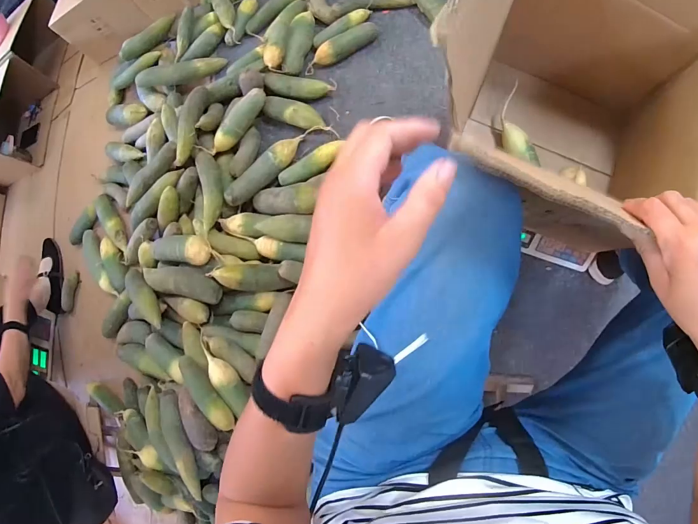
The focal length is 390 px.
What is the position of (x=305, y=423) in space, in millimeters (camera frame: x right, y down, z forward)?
(-34, 107, 250)

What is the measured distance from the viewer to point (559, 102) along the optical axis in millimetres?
609

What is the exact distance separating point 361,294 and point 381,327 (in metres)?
0.161

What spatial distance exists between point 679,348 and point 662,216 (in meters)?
0.125

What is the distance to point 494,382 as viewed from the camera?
2.406 ft

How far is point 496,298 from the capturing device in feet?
1.111

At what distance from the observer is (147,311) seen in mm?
745

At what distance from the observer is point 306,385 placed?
0.239 meters

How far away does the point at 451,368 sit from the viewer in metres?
0.343

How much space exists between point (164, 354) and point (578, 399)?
0.832 m

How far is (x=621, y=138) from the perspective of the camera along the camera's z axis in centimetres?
56.1

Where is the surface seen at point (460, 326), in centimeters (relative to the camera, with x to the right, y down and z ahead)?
(9.6, 5.7, 33.2)

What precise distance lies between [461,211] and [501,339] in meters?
0.523

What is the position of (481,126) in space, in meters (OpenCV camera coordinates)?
(0.232, -0.247, 0.652)

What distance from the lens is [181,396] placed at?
72.6cm

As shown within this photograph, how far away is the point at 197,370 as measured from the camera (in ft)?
2.347
